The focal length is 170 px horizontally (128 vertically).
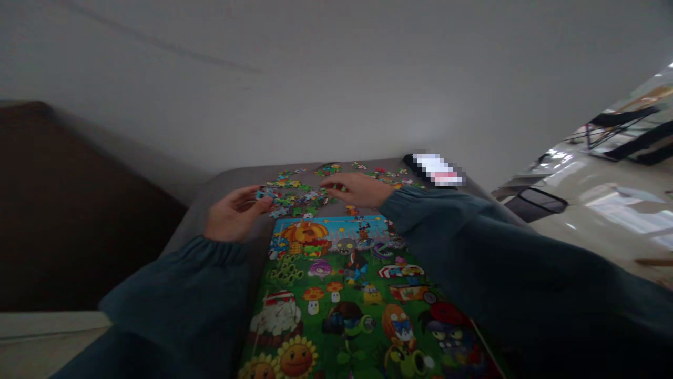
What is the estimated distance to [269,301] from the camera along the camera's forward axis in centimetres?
23.2

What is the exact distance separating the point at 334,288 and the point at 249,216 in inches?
7.39

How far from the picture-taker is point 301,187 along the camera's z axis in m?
0.424

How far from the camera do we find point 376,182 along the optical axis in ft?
0.856

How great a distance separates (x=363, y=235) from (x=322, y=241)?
79 millimetres

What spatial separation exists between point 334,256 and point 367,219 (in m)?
0.116

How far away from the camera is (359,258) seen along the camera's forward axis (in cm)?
28.7

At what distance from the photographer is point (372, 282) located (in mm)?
257

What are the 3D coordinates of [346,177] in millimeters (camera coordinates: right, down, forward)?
(8, -28, 273)

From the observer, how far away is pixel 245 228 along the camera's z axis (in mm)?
238

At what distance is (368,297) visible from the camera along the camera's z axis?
24.1cm

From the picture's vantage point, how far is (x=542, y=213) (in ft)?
3.540

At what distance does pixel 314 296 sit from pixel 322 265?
5.3 cm

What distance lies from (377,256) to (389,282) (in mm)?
50

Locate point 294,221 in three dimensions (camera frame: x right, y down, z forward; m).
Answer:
(-0.097, 0.084, 0.347)

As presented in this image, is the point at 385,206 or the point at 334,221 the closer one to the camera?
the point at 385,206

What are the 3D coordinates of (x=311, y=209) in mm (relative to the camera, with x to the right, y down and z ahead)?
(-67, 56, 374)

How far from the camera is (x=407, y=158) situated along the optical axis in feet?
1.759

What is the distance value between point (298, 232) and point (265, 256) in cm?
7.3
